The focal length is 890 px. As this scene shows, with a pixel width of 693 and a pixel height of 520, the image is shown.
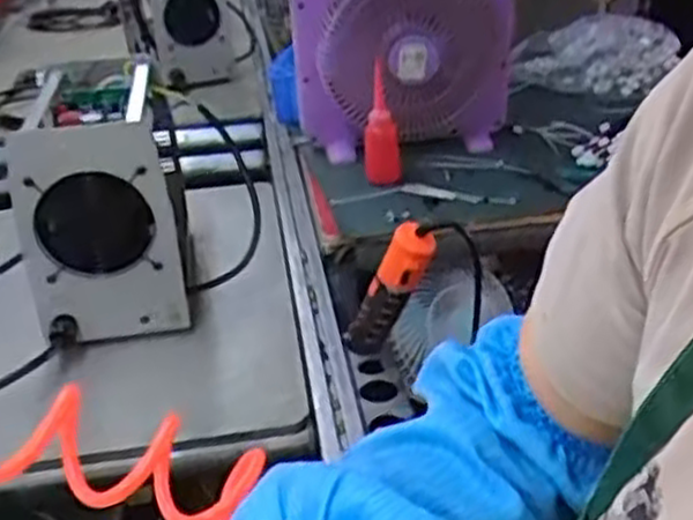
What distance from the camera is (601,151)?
123.5 centimetres

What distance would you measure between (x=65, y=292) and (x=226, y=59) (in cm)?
96.5

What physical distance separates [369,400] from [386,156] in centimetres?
43.4

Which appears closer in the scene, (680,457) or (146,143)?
(680,457)

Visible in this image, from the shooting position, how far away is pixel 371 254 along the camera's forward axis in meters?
1.099

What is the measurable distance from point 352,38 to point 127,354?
0.522 meters

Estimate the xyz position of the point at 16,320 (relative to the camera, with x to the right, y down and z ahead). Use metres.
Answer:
(-0.417, 0.077, 1.149)

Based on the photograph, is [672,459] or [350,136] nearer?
[672,459]

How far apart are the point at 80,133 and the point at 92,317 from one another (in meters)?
0.196

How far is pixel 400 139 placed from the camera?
1.208 m

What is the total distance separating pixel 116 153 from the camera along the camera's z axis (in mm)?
857

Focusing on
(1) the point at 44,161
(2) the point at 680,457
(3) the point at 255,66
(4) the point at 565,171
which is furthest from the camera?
(3) the point at 255,66

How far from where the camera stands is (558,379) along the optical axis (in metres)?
0.339

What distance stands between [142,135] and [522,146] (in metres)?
0.682

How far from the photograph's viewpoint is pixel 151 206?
90.9 centimetres

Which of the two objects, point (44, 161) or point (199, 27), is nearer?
point (44, 161)

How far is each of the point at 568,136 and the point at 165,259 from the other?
696 mm

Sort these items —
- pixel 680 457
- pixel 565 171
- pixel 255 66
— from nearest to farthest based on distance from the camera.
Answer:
pixel 680 457 → pixel 565 171 → pixel 255 66

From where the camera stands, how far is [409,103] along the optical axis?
3.893 ft

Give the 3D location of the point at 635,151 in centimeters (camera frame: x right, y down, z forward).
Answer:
(9.7, -3.6, 29.4)

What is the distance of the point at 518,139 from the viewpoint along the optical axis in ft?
4.454

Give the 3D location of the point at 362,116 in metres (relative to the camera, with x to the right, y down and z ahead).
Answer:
(0.023, -0.208, 1.289)

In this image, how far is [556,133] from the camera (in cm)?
134.8
